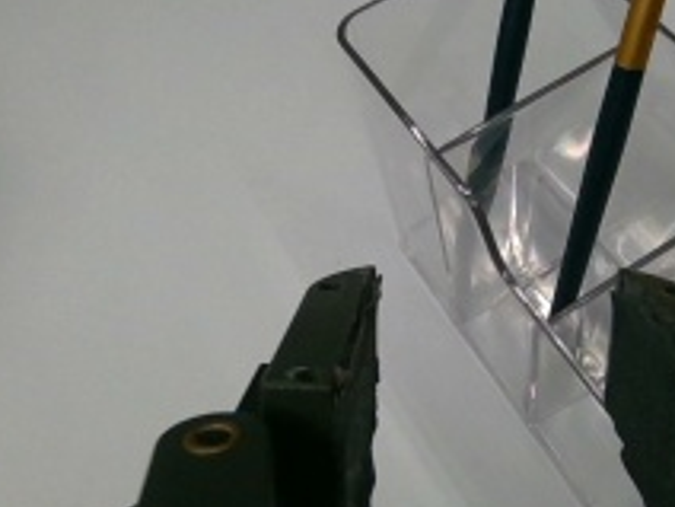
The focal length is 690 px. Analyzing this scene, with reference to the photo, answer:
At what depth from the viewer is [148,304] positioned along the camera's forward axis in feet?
0.88

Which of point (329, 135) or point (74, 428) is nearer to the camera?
point (74, 428)

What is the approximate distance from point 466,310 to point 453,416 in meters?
0.03

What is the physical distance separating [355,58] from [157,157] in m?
0.16

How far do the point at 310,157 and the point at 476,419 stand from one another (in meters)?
0.13

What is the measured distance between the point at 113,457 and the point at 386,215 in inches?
4.98

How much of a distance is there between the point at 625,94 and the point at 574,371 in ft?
0.22

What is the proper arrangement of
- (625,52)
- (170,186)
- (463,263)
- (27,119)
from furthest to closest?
(27,119) > (170,186) > (463,263) > (625,52)

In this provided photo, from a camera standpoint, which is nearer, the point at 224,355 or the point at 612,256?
the point at 612,256

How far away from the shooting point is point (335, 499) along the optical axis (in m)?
0.07

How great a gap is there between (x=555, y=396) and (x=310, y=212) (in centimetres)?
13.0

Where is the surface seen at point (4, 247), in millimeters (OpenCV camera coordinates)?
(-132, -2, 297)

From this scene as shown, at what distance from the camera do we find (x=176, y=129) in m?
0.31

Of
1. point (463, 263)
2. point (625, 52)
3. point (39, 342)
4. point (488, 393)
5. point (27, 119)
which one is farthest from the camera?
point (27, 119)

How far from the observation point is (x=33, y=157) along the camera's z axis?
1.043 feet

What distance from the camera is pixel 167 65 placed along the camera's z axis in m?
0.33

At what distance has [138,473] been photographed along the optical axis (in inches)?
9.31

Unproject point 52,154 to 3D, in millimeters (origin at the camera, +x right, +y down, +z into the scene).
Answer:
(-121, -42, 317)

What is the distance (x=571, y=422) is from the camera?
0.666 feet

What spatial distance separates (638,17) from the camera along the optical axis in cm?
14.4

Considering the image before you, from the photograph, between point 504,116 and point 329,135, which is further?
point 329,135

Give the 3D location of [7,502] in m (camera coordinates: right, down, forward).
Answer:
(-0.108, 0.083, 0.242)

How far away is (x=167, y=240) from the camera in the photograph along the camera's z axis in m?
0.28
